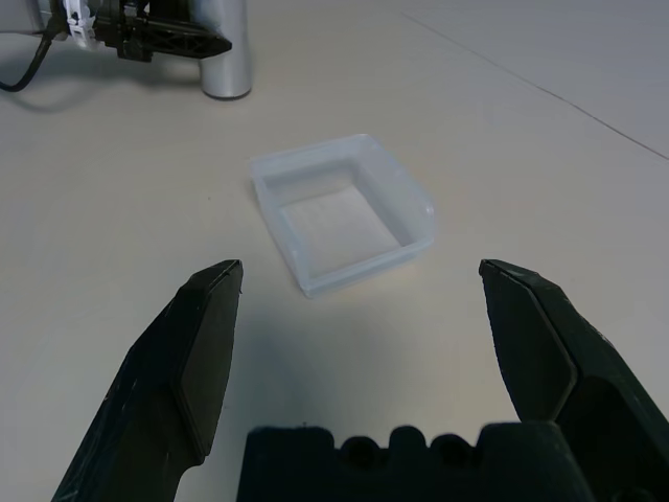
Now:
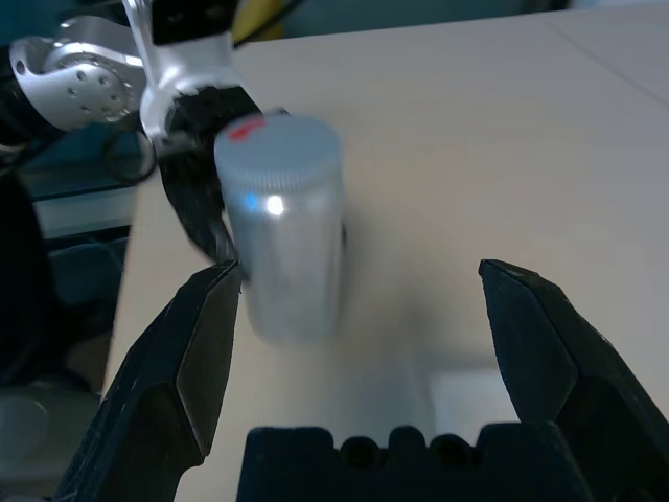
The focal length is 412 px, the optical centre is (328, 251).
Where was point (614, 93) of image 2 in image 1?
[374, 19]
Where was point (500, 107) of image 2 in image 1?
[294, 31]
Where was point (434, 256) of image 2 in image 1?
[261, 126]
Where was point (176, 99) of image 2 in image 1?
out of view
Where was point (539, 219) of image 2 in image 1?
[335, 94]
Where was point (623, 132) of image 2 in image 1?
[383, 40]
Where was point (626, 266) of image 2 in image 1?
[395, 112]
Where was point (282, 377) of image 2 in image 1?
[156, 216]
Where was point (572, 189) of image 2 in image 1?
[354, 76]
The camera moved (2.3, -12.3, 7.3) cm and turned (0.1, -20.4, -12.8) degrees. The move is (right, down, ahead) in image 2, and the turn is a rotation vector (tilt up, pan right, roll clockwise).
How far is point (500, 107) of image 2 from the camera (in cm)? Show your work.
In image 1: (294, 31)
Lens distortion: small
With the camera's turn undone = (294, 31) rotated by (-0.1, 20.4, 12.8) degrees = (496, 34)
Disparity in y = 34 − 107 = -73 px
Pixels from centre = 34 − 251 = -217 px
Depth = (focal length × move down − pixels from centre × move ahead) / disparity = (412 × (-12.3) − (-217) × 7.3) / (-73) = (-5067.6 − (-1584.1)) / (-73) = -3483.5 / (-73) = 47.7 cm
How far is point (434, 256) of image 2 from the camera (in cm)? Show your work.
In image 1: (261, 126)
Lens distortion: small
With the camera's turn undone = (261, 126) rotated by (-0.1, 20.4, 12.8) degrees = (438, 129)
Disparity in y = 129 − 256 = -127 px
Pixels from centre = 129 − 251 = -122 px
Depth = (focal length × move down − pixels from centre × move ahead) / disparity = (412 × (-12.3) − (-122) × 7.3) / (-127) = (-5067.6 − (-890.6)) / (-127) = -4177 / (-127) = 32.9 cm
